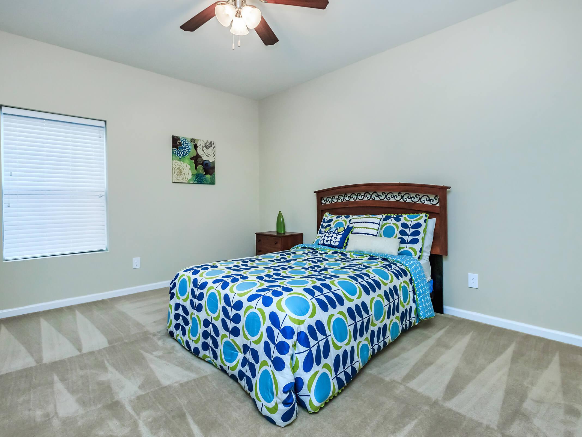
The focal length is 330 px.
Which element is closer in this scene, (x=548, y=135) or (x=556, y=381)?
(x=556, y=381)

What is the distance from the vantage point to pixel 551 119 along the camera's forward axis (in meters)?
2.42

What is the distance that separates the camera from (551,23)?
2406 millimetres

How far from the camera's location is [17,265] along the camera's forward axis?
9.63ft

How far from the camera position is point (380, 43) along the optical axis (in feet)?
10.4

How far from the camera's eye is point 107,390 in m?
1.76

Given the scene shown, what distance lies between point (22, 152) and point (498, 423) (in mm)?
4060

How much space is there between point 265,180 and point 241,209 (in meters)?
0.55

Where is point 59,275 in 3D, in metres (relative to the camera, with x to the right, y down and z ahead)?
(-2.28, 0.56, 3.17)

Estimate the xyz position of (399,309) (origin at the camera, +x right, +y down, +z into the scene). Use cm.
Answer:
(76, 63, 230)

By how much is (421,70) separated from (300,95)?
1600 mm

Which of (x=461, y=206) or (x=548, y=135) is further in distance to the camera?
(x=461, y=206)

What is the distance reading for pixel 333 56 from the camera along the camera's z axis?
340 centimetres

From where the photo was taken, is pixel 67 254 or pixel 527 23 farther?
pixel 67 254

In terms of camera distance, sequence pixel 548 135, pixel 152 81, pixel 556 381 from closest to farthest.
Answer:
pixel 556 381 → pixel 548 135 → pixel 152 81

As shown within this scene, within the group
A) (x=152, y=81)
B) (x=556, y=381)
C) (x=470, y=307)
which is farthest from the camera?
(x=152, y=81)

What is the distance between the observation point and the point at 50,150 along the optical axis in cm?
315

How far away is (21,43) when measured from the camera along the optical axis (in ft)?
9.55

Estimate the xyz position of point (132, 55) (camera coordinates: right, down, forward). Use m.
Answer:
(-1.61, -1.66, 3.30)

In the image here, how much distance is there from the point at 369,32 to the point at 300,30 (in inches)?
24.3

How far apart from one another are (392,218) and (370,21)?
1702 millimetres

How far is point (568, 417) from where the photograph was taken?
157cm

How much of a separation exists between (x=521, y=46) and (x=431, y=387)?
2543 millimetres
